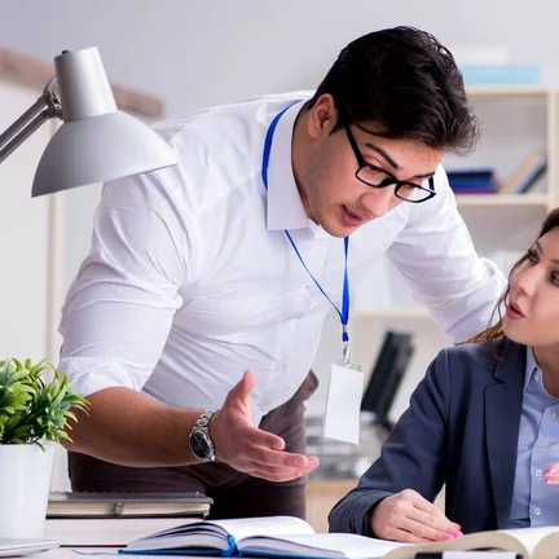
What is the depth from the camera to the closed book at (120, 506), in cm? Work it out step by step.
Opposite edges: (48, 504), (211, 504)
Physical size across the view ≈ 28.4 cm
Size in pixels = 211 − 48 = 163 px
Focal length ≈ 1800 px
Distance = focal length × physical size / size in pixels = 1800 × 28.4 / 163 = 313.6 cm
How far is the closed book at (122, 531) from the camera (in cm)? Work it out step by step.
Opposite edges: (46, 519), (200, 518)
Physical size across the view ≈ 26.4 cm
Size in pixels = √((200 − 46)² + (519 − 518)²) = 154 px
Distance = focal length × physical size / size in pixels = 1800 × 26.4 / 154 = 308.6 cm
